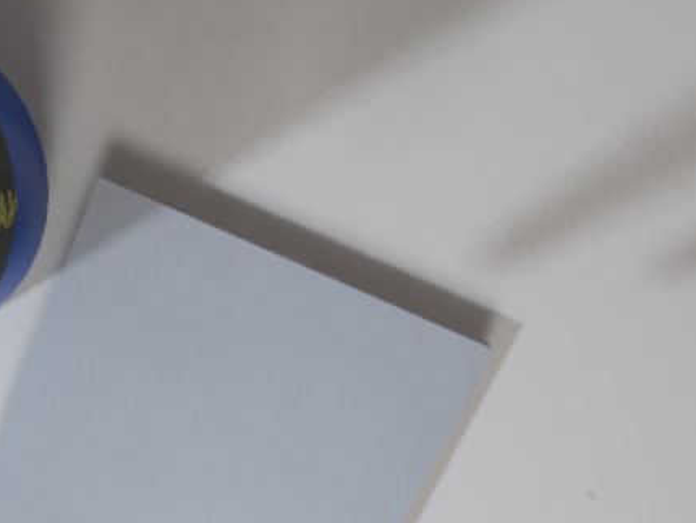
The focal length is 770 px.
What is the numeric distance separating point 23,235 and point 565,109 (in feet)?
0.280

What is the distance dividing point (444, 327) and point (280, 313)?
0.087ft

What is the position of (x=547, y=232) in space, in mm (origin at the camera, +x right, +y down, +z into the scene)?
(32, -5, 128)

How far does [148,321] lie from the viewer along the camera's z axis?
122 mm

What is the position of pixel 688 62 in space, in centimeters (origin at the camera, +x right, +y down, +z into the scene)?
(5.2, -3.0, 12.4)

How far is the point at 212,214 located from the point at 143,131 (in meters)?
0.017

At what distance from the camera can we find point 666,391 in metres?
0.134

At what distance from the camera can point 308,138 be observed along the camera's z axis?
4.82 inches

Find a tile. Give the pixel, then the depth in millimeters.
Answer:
(216,425), 126 millimeters

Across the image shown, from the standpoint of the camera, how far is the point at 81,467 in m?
0.126

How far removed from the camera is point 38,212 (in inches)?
4.59

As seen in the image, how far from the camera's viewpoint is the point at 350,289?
4.85 inches

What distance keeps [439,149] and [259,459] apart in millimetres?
59

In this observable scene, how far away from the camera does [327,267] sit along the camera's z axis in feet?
0.415

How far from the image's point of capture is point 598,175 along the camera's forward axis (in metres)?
0.127
